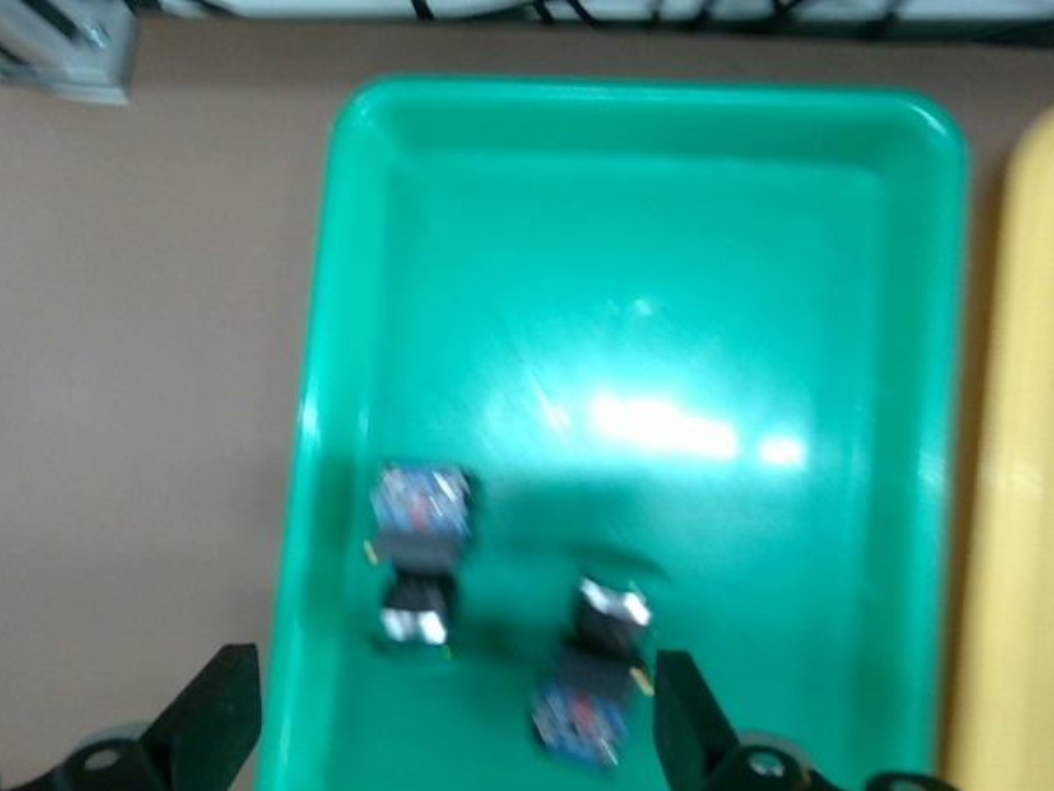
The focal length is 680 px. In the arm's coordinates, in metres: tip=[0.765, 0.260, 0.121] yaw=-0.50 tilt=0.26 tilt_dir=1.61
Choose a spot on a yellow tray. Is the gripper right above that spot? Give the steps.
Yellow tray: pixel (1004, 744)
Spot straight below the gripper: (519, 593)
Offset right in the picture ≈ 0.188 m
Offset up in the picture ≈ -0.058 m
Picture right, in the arm's axes = (cos(yaw), sin(yaw)) = (cos(-0.50), sin(-0.50)) = (0.878, -0.479)
Picture up, in the arm's axes = (-sin(yaw), cos(yaw)) = (0.479, 0.878)
Move = offset right × picture right + offset up × picture up = 0.188 × (0.878, -0.479) + (-0.058) × (0.479, 0.878) = (0.137, -0.141) m
Target = tip + move = (0.765, 0.260) + (0.137, -0.141) = (0.902, 0.119) m
Length of the move = √(0.137² + (-0.141)²) = 0.197 m
Lined up (within 0.02 m)? 0.197 ≥ 0.02, so no
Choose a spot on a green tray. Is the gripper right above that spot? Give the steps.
Green tray: pixel (661, 305)
Spot straight below the gripper: (519, 593)
Offset right in the picture ≈ 0.062 m
Offset up in the picture ≈ 0.120 m
Picture right, in the arm's axes = (cos(yaw), sin(yaw)) = (cos(-0.50), sin(-0.50)) = (0.878, -0.479)
Picture up, in the arm's axes = (-sin(yaw), cos(yaw)) = (0.479, 0.878)
Move = offset right × picture right + offset up × picture up = 0.062 × (0.878, -0.479) + 0.120 × (0.479, 0.878) = (0.112, 0.076) m
Target = tip + move = (0.765, 0.260) + (0.112, 0.076) = (0.877, 0.336) m
Length of the move = √(0.112² + 0.076²) = 0.135 m
Lined up (within 0.02 m)? 0.135 ≥ 0.02, so no
